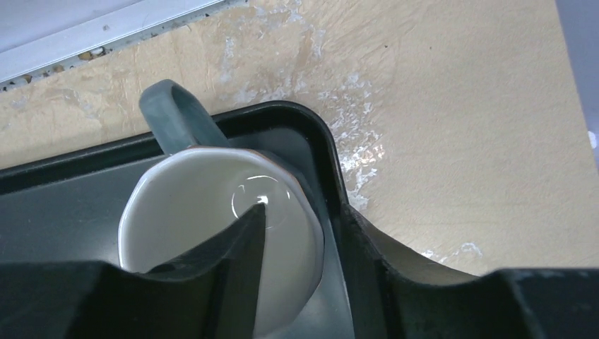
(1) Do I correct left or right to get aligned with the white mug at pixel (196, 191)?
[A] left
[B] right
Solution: [A]
